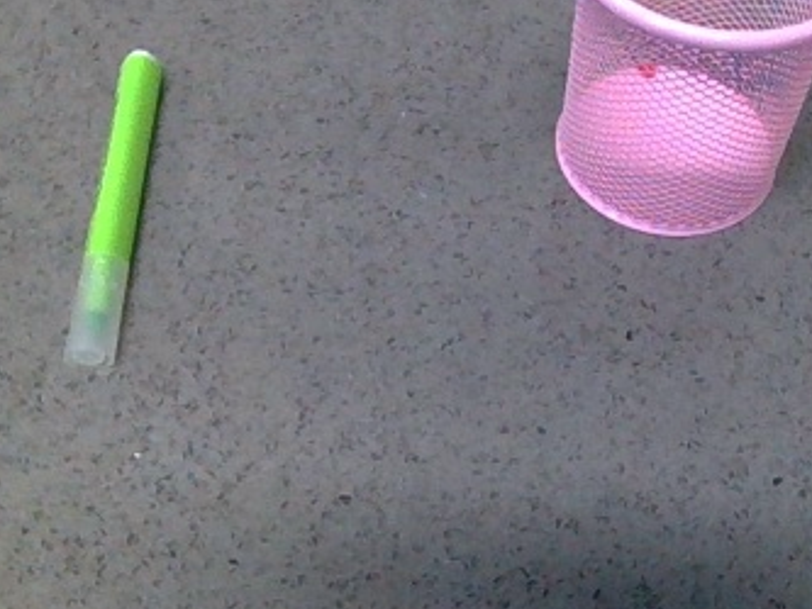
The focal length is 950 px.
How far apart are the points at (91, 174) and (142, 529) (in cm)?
13.5
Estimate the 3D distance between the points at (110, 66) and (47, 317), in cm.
11.4
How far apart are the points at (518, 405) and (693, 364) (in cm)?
5.9
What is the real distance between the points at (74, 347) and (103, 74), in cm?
12.8
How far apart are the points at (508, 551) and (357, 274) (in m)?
0.105
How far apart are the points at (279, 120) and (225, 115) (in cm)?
2.1
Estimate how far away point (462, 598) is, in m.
0.261
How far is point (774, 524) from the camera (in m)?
0.276
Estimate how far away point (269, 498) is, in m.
0.278
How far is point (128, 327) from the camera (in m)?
0.311
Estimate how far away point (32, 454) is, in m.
0.287
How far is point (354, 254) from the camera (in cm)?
33.0
